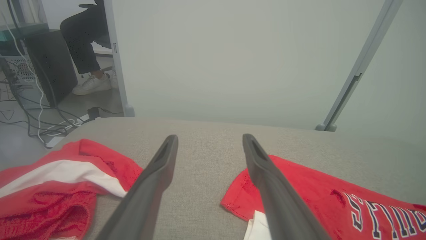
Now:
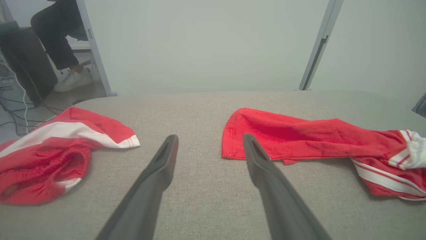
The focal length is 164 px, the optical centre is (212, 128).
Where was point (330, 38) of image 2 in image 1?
[364, 76]
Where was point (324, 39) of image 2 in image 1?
[357, 76]
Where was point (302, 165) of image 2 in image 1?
out of view
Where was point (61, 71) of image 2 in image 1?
[82, 75]
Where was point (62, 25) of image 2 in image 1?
[90, 31]
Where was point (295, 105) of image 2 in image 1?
[330, 154]
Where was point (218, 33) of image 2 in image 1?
[244, 59]
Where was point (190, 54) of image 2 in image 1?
[213, 78]
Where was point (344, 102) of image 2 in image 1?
[383, 154]
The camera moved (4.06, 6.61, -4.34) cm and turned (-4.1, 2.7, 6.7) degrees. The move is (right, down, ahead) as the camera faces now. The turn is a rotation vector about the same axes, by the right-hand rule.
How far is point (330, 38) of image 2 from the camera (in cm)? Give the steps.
Same point in image 1: (364, 76)
Lens distortion: too large to triangulate
Depth by eye ≈ 75.0 cm
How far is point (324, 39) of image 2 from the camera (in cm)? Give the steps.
Same point in image 1: (357, 76)
Lens distortion: too large to triangulate
Depth by eye ≈ 75.1 cm
